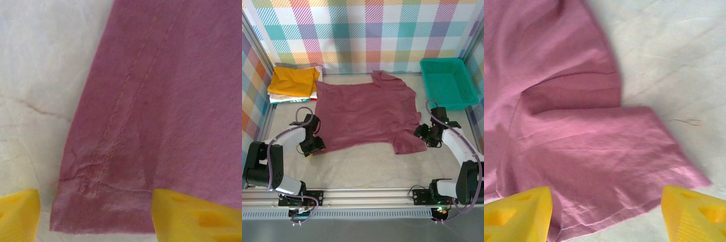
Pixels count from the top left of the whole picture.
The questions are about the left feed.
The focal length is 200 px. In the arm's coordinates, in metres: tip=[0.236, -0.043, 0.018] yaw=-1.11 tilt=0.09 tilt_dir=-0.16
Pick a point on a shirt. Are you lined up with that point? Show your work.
Shirt: pixel (178, 102)
Where the gripper would land: (95, 194)
Offset right in the picture ≈ 0.033 m
Offset up in the picture ≈ 0.045 m
Picture right, in the arm's axes = (cos(yaw), sin(yaw)) = (cos(-1.11), sin(-1.11)) = (0.445, -0.896)
Picture up, in the arm's axes = (-sin(yaw), cos(yaw)) = (0.896, 0.445)
Move = offset right · picture right + offset up · picture up = 0.033 · (0.445, -0.896) + 0.045 · (0.896, 0.445) = (0.055, -0.010) m
Target = tip + move = (0.236, -0.043) + (0.055, -0.010) = (0.291, -0.053) m
Distance to move = √(0.055² + (-0.010)²) = 0.056 m
Lined up (within 0.02 m)? 0.056 ≥ 0.02, so no
